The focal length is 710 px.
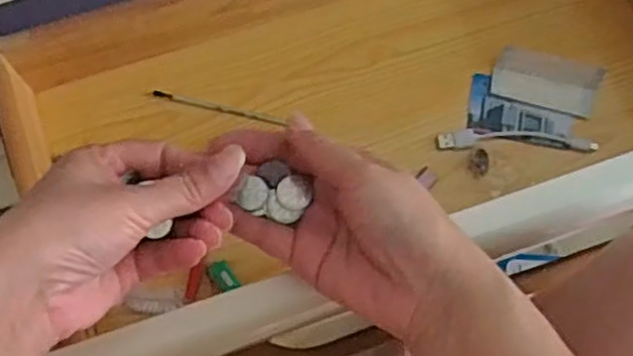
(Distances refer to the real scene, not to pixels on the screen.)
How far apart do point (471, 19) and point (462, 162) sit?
12.4 cm

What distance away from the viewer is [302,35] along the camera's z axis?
602 mm

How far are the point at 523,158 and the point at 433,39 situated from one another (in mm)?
125

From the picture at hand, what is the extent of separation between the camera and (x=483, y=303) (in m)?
0.317

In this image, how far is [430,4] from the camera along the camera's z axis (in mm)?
604

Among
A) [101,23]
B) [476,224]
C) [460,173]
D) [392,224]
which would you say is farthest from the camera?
[460,173]

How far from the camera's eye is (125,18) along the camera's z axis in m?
0.522

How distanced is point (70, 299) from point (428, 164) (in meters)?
0.347

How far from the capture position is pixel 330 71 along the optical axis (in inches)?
23.91

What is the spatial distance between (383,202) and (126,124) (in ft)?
1.042

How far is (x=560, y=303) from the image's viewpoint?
39.2 cm

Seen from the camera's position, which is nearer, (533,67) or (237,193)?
(237,193)

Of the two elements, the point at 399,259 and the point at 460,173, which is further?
the point at 460,173

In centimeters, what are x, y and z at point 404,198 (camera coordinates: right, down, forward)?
(4.0, 0.9, 32.7)

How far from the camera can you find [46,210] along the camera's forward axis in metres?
0.290

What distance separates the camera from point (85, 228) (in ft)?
0.971

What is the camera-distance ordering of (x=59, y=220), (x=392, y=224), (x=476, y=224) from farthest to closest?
(x=476, y=224)
(x=392, y=224)
(x=59, y=220)

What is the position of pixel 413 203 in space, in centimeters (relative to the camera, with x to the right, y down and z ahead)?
(4.4, 1.2, 32.7)

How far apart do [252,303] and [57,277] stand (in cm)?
13.8

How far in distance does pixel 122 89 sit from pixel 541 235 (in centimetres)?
35.8

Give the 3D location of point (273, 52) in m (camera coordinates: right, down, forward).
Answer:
(-0.037, -0.107, 0.604)

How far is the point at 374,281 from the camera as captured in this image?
1.131 feet

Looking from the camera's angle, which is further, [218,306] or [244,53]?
[244,53]
